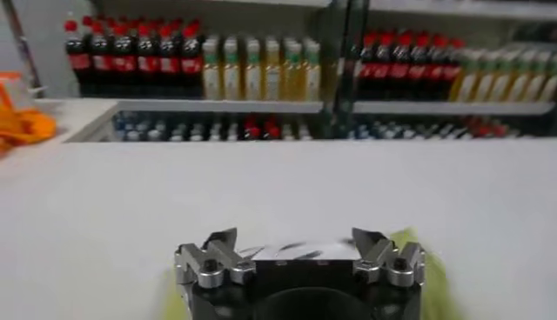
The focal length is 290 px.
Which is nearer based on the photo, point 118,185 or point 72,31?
point 118,185

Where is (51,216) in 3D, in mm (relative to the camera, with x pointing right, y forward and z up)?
(-279, 350, -63)

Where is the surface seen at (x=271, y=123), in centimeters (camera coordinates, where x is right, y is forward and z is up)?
(-3.1, 118.9, 17.1)

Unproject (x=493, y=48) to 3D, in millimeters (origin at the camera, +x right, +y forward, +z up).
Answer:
(926, 1222, 500)

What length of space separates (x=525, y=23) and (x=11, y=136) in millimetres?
1897

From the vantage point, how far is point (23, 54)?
0.804m

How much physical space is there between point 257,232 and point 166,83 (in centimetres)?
81.9

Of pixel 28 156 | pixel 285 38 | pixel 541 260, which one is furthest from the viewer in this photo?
pixel 285 38

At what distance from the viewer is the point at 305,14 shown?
3.890ft

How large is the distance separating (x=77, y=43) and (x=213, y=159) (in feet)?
2.460

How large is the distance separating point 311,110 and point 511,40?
1104mm

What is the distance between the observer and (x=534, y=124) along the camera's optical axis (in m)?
1.262

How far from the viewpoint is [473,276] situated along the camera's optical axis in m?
0.305

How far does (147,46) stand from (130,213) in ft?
2.472

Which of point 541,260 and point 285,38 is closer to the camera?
point 541,260

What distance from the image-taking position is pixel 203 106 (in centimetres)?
100.8

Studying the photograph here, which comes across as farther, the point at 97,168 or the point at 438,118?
the point at 438,118

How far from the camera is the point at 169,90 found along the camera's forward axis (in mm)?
996

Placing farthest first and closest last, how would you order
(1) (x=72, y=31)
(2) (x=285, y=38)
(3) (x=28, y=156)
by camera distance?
(2) (x=285, y=38), (1) (x=72, y=31), (3) (x=28, y=156)

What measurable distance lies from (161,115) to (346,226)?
1052mm

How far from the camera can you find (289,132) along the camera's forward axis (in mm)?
1178

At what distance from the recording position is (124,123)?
1.159 metres

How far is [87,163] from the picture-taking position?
46.1cm
